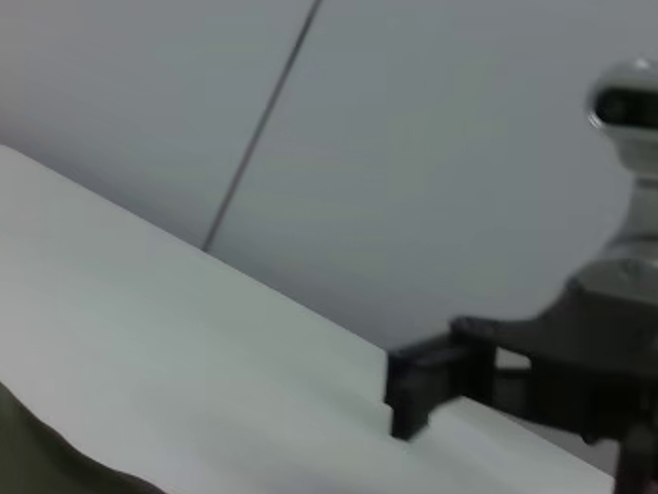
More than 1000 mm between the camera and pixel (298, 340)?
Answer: nope
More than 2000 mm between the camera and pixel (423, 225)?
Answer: nope
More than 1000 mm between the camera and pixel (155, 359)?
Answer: nope
